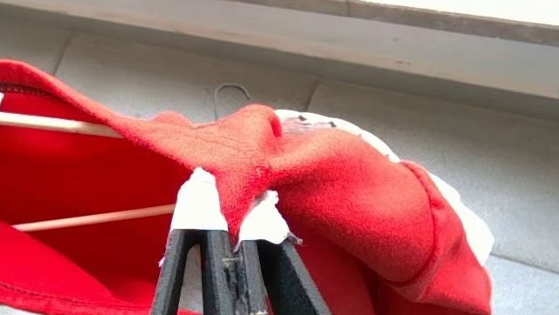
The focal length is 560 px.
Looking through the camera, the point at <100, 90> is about 123.8 cm away.
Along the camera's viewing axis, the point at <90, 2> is 114.2 cm out.
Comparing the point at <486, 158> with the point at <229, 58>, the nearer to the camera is the point at <486, 158>.
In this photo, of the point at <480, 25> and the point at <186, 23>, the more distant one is the point at <186, 23>.
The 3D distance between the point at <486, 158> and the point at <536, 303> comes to 24.6 cm.
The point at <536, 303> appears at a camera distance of 91.6 cm.
